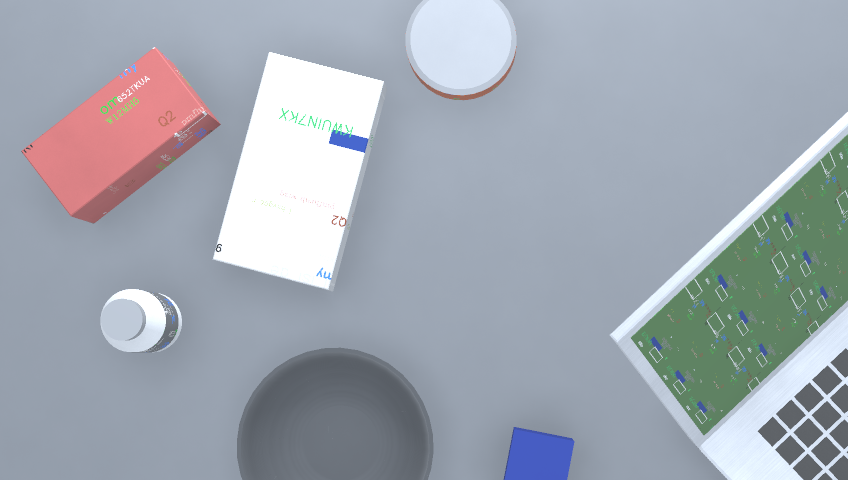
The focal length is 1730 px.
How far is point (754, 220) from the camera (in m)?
1.150
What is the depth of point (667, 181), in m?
1.341
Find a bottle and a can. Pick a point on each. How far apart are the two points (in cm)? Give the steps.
Bottle: pixel (140, 321), depth ≈ 123.9 cm
Can: pixel (461, 46), depth ≈ 132.0 cm
Gap across the image ≈ 30.9 cm
Depth gap = 132.0 − 123.9 = 8.1 cm
Distance = √(gap across the image² + depth gap²) = √(30.9² + 8.1²) = 31.9 cm
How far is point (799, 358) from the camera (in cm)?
131.6
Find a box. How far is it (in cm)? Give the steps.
Position in the image: (121, 137)
Opposite edges: (52, 191), (189, 84)
Size in the image = √((189 − 52)² + (191 − 84)²) = 174 px
Real size ≈ 12.9 cm
Distance = focal length × real size / size in the image = 1730 × 12.9 / 174 = 128.3 cm
